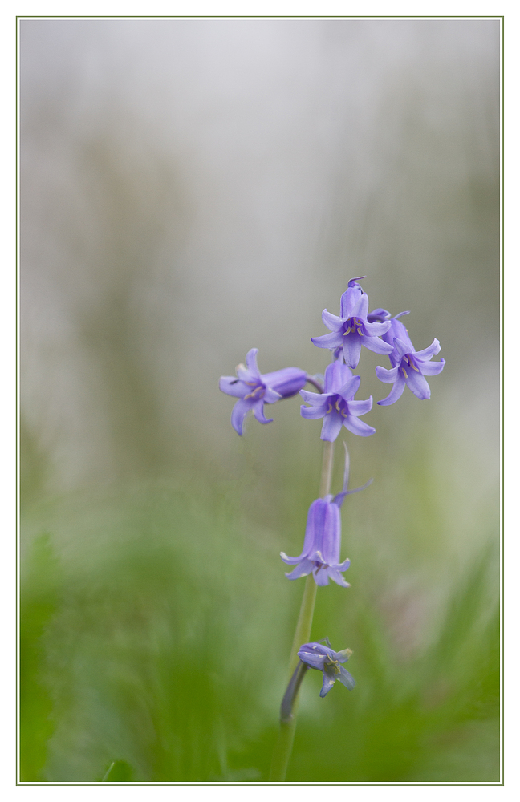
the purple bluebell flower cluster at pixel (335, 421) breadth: 55 mm.
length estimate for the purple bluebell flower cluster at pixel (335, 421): 125 mm.
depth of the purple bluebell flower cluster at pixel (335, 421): 181 mm.
